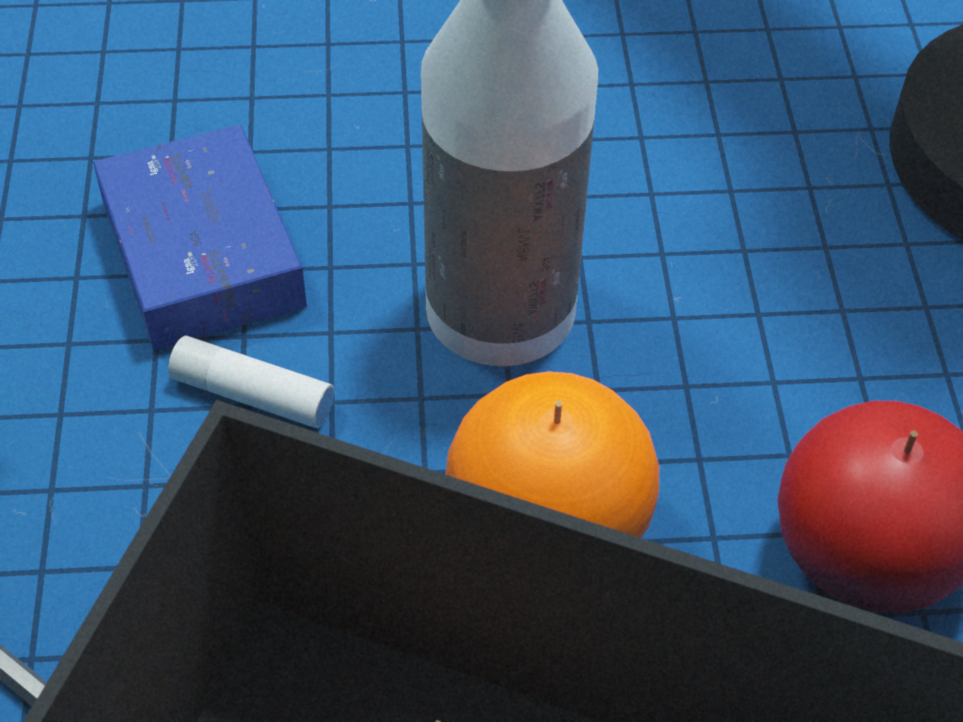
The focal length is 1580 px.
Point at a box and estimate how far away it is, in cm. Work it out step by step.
Pixel: (199, 236)
Endpoints: (121, 256), (278, 211)
Size in pixels = √((278 - 121)² + (256 - 211)²) = 163 px
Actual size ≈ 6.7 cm
Distance from the camera = focal length × actual size / size in pixels = 1580 × 6.7 / 163 = 64.9 cm
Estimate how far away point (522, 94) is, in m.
0.541
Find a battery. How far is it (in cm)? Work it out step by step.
Pixel: (251, 382)
Endpoints: (171, 355), (330, 408)
Size in pixels = √((330 - 171)² + (408 - 355)²) = 168 px
Actual size ≈ 6.7 cm
Distance from the camera = focal length × actual size / size in pixels = 1580 × 6.7 / 168 = 63.0 cm
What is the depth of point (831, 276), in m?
0.684
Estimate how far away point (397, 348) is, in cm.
65.7
